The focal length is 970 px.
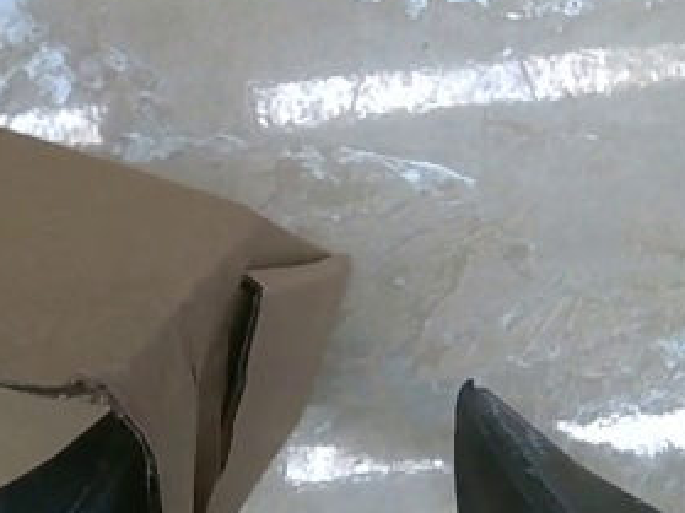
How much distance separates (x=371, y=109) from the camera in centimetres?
34.5

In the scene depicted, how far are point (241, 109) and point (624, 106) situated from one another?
13.5 cm

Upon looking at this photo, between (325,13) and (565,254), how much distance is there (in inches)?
4.74

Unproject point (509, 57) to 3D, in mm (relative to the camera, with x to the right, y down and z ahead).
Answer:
(59, -70, 343)

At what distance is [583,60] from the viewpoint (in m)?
0.343

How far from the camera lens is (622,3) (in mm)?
342

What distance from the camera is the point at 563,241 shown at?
0.344 metres

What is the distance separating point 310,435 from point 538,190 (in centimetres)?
12.0

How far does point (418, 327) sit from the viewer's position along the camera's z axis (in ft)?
1.135

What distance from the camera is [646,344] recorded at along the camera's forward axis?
1.127 feet

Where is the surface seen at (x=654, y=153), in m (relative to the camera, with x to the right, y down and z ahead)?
(0.110, -0.036, 0.342)

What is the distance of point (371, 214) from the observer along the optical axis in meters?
0.346

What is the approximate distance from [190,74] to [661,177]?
171 mm

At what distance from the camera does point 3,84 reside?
13.73 inches

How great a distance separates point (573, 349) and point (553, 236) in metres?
0.041

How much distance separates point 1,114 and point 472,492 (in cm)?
27.3

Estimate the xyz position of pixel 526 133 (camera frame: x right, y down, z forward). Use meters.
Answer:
(0.065, -0.043, 0.344)

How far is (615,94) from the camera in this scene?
0.342m
